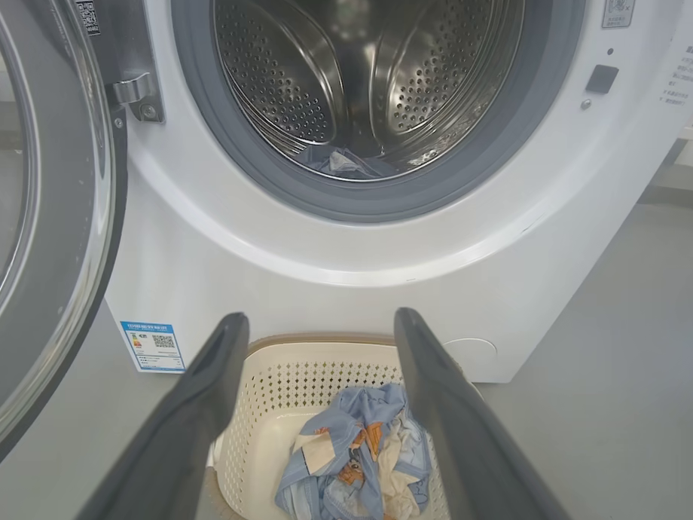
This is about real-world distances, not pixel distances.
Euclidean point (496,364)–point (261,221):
40.2 cm.
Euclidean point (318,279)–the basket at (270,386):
17.6 cm.
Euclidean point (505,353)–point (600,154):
30.0 cm.
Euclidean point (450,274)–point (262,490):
33.6 cm.
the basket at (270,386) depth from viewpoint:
49.9 cm.
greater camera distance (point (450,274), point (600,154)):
Point (450,274).
